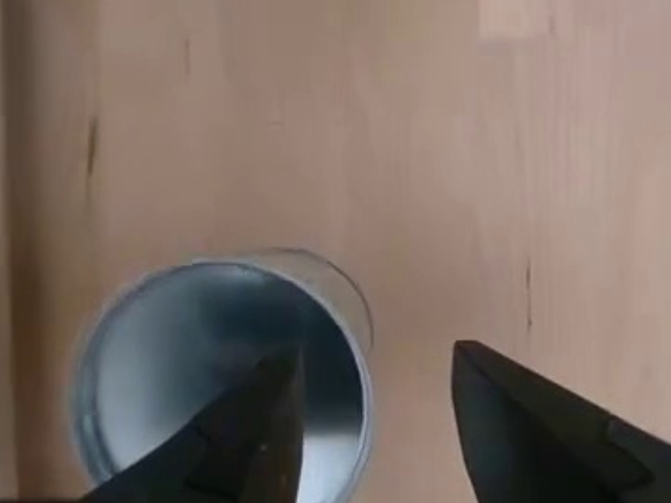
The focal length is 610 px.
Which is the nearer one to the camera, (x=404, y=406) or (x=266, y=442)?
(x=266, y=442)

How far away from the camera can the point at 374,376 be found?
0.23m

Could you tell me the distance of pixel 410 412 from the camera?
228 millimetres

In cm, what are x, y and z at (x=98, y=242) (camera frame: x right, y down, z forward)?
(-9.4, -0.4, 23.7)

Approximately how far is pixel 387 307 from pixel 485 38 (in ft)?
0.35

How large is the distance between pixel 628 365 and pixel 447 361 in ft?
0.22

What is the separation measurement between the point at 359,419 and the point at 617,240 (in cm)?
13.7

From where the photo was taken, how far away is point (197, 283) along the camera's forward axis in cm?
13.9

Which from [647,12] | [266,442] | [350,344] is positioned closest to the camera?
[266,442]

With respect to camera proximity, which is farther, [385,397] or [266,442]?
[385,397]

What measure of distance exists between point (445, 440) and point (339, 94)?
0.14 m

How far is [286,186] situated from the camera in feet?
0.76

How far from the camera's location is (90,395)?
137mm

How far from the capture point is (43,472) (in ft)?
0.78

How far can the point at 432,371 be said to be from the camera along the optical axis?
0.23 meters

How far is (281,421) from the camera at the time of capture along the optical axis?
79 millimetres

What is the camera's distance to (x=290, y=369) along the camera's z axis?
9.1 cm

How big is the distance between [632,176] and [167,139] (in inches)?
6.89

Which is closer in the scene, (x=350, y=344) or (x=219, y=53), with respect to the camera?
(x=350, y=344)

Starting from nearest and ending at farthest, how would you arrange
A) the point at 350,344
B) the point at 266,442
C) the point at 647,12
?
the point at 266,442 → the point at 350,344 → the point at 647,12

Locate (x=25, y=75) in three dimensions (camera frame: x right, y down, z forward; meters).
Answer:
(-0.123, -0.070, 0.240)

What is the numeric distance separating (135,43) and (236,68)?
0.136 feet

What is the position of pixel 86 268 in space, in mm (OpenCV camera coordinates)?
(-98, 7, 237)
